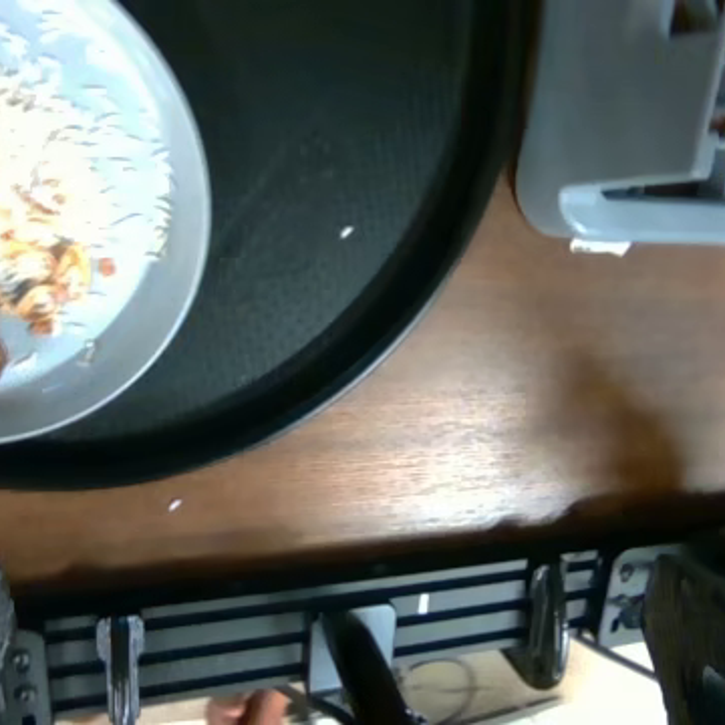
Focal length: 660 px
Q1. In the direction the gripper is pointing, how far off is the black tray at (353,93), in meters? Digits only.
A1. 0.228

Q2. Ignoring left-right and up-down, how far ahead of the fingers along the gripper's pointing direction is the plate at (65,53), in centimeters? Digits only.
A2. 19.1

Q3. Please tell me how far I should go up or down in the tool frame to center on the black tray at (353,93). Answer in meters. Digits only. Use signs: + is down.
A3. -0.053

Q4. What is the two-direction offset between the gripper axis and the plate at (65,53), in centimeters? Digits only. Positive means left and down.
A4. 9.7, -7.0

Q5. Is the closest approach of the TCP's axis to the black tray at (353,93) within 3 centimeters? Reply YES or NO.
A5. NO

